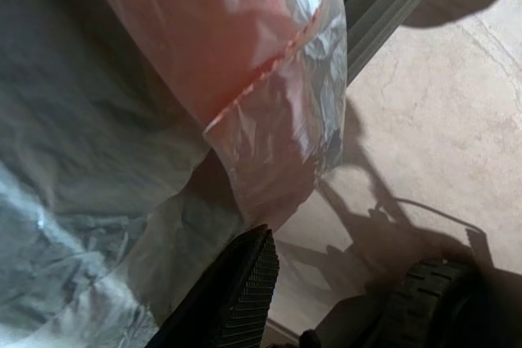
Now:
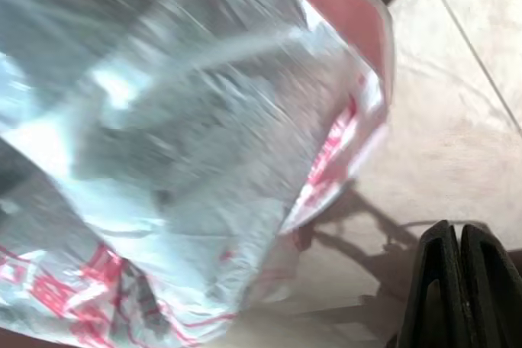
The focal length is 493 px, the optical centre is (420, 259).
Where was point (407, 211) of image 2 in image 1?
[408, 187]
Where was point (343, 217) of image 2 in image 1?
[340, 165]
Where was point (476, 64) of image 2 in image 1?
out of view
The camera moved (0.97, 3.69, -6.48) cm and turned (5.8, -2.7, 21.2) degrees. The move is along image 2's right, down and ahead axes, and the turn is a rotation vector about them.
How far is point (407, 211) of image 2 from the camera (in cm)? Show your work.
Match in image 1: (408, 187)
Lens distortion: small
Corrected for the turn = (408, 187) rotated by (-5.8, 2.7, -21.2) degrees = (415, 241)
Shift in y = 241 - 211 = 30 px
Pixels from centre = 241 - 259 = -18 px
Depth = (focal length * move down - pixels from centre * move ahead) / shift = (493 * 3.69 - (-18) * (-6.48)) / 30 = (1819.17 - 116.64) / 30 = 1702.53 / 30 = 56.8 cm
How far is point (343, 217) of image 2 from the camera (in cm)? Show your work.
Match in image 1: (340, 165)
Lens distortion: small
Corrected for the turn = (340, 165) rotated by (-5.8, 2.7, -21.2) degrees = (345, 246)
Shift in y = 246 - 217 = 29 px
Pixels from centre = 246 - 259 = -13 px
Depth = (focal length * move down - pixels from centre * move ahead) / shift = (493 * 3.69 - (-13) * (-6.48)) / 29 = (1819.17 - 84.24) / 29 = 1734.93 / 29 = 59.8 cm
